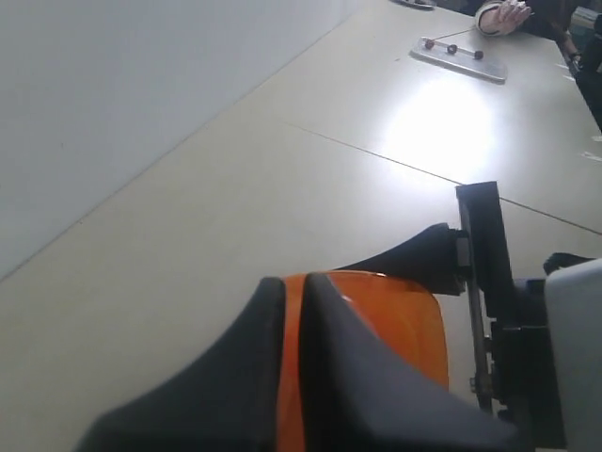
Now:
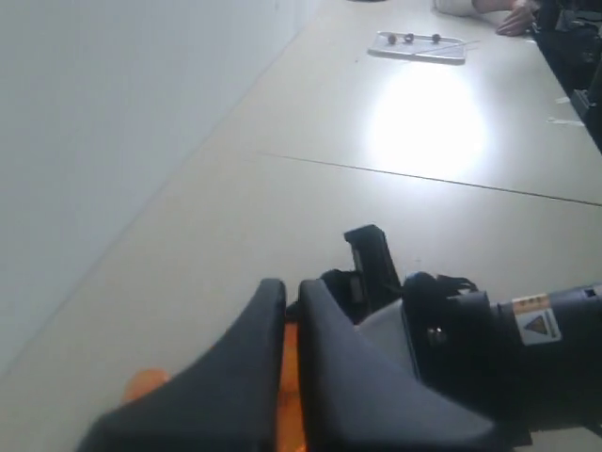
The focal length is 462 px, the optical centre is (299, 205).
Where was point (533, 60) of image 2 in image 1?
[571, 96]
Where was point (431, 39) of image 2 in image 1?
[473, 55]
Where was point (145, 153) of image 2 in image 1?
[181, 98]
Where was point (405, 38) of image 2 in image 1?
[448, 48]
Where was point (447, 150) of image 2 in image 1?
[483, 162]
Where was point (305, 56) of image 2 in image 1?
[346, 44]
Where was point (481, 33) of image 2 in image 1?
[522, 60]
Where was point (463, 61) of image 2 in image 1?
[503, 82]
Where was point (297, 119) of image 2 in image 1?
[334, 101]
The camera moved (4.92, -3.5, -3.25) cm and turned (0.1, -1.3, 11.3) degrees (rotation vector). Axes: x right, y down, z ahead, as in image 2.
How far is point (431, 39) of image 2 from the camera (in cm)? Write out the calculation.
Match in image 1: (473, 55)
Lens distortion: small
Corrected for the turn = (473, 55) rotated by (-0.1, 1.3, -11.3) degrees = (452, 22)
Parallax in x = 452 - 431 = 21 px
Pixels from centre = 452 - 299 = 153 px
Depth = (focal length · move right - pixels from centre · move ahead) / parallax = (462 · 4.92 - 153 · (-3.25)) / 21 = (2273.04 - (-497.25)) / 21 = 2770.29 / 21 = 131.9 cm
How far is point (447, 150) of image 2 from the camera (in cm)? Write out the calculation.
Match in image 1: (483, 162)
Lens distortion: small
Corrected for the turn = (483, 162) rotated by (-0.1, 1.3, -11.3) degrees = (483, 126)
Parallax in x = 483 - 447 = 36 px
Pixels from centre = 483 - 299 = 184 px
Depth = (focal length · move right - pixels from centre · move ahead) / parallax = (462 · 4.92 - 184 · (-3.25)) / 36 = (2273.04 - (-598)) / 36 = 2871.04 / 36 = 79.8 cm
